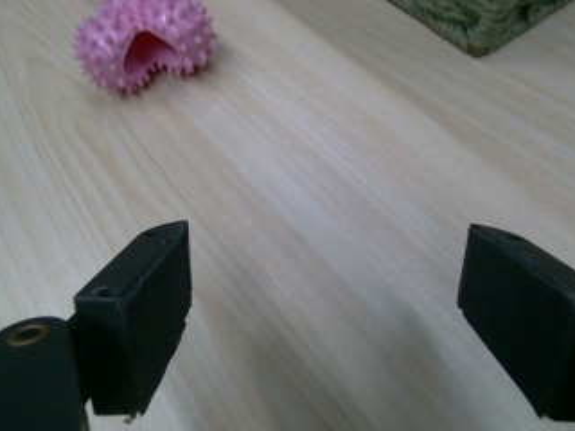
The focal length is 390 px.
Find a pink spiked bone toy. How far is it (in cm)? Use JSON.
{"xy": [146, 36], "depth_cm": 16.4}
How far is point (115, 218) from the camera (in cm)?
14.8
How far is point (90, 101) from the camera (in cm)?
17.7
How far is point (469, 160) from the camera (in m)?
0.15
